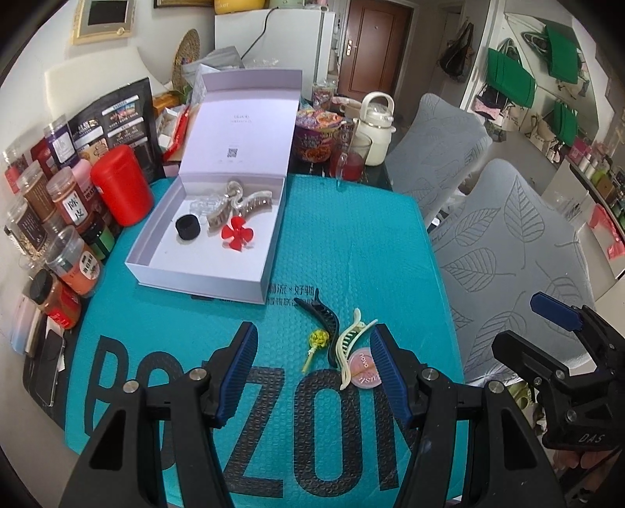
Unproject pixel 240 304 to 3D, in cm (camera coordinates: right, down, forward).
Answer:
(-10.0, 5.7, 32.6)

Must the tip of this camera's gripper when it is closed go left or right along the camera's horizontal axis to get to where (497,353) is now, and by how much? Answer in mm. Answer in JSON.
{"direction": "right", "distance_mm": 105}

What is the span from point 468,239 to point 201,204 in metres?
0.56

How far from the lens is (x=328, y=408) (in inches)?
10.03

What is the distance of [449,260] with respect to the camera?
475 millimetres

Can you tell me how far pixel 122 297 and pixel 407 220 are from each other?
543 millimetres

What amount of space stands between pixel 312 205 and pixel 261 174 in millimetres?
114

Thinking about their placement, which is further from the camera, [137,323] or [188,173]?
[188,173]

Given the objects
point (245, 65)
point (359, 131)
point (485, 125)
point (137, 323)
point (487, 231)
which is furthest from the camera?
point (485, 125)

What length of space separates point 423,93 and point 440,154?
8.642 feet

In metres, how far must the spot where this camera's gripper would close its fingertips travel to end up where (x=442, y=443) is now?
0.10

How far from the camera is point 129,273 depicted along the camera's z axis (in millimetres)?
330

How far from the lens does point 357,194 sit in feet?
1.55

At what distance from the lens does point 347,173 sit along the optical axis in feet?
1.59

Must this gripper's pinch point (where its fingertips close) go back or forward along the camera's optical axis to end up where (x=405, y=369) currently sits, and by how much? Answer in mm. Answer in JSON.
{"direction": "back", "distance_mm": 53}

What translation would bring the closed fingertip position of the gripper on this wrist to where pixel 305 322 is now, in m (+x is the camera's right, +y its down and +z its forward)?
(-0.008, 0.044, 0.190)

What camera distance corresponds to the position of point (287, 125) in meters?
0.41

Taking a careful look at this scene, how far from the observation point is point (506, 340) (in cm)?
9.3

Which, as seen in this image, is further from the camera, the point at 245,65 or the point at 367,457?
the point at 245,65

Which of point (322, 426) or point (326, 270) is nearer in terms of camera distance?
point (322, 426)

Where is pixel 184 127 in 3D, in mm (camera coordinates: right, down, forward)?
(-278, -300, 409)

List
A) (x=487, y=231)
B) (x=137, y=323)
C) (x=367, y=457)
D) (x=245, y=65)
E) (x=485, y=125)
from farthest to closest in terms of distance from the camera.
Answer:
1. (x=485, y=125)
2. (x=245, y=65)
3. (x=487, y=231)
4. (x=137, y=323)
5. (x=367, y=457)

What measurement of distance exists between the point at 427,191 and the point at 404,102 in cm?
310.4

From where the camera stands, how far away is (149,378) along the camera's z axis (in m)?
0.24

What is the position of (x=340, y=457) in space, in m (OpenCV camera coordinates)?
(0.034, 0.229, 0.215)

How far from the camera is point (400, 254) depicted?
1.313ft

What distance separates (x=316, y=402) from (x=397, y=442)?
122 millimetres
